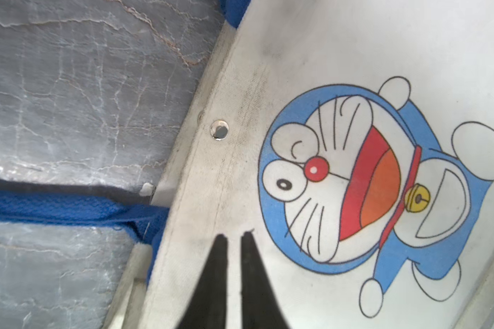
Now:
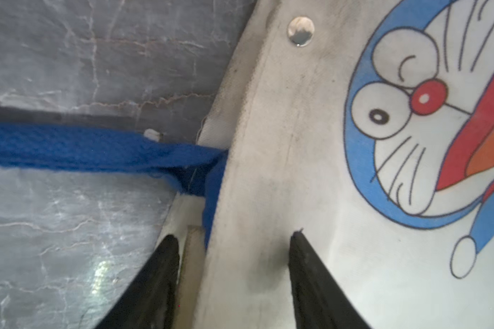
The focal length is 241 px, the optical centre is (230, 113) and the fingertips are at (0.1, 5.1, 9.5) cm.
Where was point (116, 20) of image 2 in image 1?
[132, 116]
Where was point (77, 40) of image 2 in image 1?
[108, 128]
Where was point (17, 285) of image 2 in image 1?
[38, 303]
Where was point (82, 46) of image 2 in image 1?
[110, 131]
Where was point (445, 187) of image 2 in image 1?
[347, 237]
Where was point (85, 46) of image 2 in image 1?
[112, 131]
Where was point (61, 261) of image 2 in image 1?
[73, 285]
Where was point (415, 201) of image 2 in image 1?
[323, 251]
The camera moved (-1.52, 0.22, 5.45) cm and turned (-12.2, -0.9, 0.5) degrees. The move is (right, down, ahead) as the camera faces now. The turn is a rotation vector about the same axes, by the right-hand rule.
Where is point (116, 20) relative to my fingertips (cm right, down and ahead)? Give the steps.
In image 1: (132, 116)
Lens distortion: small, but non-square pixels can throw off triangulation
Estimated depth: about 8.3 cm
Right of the camera: about -3.9 cm
Down from the camera: about -3.0 cm
Offset = (right, down, depth) - fingertips = (-3.9, -3.0, 8.3) - (0.1, 5.1, 9.5) = (-4.0, -8.1, -1.2) cm
Is that point where the fingertips would close? no
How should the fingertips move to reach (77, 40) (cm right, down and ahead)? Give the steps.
In image 1: (108, 128)
Lens distortion: small, but non-square pixels can throw off triangulation
Estimated depth: about 8.1 cm
Right of the camera: about -5.2 cm
Down from the camera: about -2.3 cm
Offset = (right, down, depth) - fingertips = (-5.2, -2.3, 8.1) - (0.1, 5.1, 9.5) = (-5.3, -7.4, -1.4) cm
Is that point where the fingertips would close? no
